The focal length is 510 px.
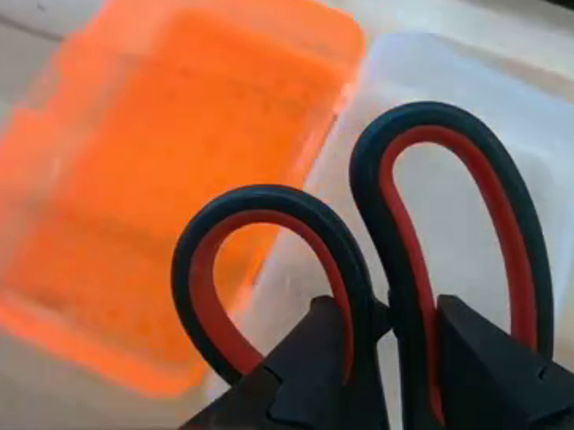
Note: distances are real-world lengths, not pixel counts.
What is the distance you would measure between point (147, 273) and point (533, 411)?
236mm

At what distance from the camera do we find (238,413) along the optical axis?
2.38 inches

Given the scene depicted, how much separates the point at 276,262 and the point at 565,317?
0.524 ft

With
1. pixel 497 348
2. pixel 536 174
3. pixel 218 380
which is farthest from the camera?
pixel 536 174

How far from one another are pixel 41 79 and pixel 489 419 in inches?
12.44

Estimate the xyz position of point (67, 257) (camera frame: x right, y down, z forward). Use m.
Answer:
(-0.111, 0.022, 0.276)

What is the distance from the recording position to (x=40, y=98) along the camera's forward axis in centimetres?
31.0

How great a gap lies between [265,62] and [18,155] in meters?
0.145

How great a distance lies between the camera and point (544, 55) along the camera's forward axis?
317 mm

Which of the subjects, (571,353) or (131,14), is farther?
(131,14)

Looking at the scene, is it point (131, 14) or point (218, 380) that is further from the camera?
point (131, 14)

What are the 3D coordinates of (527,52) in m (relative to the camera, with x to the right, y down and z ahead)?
(0.155, -0.105, 0.318)

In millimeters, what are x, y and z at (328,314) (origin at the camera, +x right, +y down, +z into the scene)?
(8, 18, 94)

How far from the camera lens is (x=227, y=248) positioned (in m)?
0.274

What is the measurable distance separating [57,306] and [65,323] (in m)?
0.010

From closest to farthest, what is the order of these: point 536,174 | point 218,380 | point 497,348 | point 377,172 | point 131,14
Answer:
point 497,348 < point 377,172 < point 218,380 < point 536,174 < point 131,14

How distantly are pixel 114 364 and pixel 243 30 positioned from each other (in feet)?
0.666

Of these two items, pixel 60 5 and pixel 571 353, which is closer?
pixel 571 353

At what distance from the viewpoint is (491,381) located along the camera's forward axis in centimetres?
7.0

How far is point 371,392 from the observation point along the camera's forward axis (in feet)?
0.325

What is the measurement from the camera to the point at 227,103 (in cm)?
30.6

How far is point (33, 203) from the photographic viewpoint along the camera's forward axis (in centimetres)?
28.6

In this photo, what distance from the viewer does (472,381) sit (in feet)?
0.252
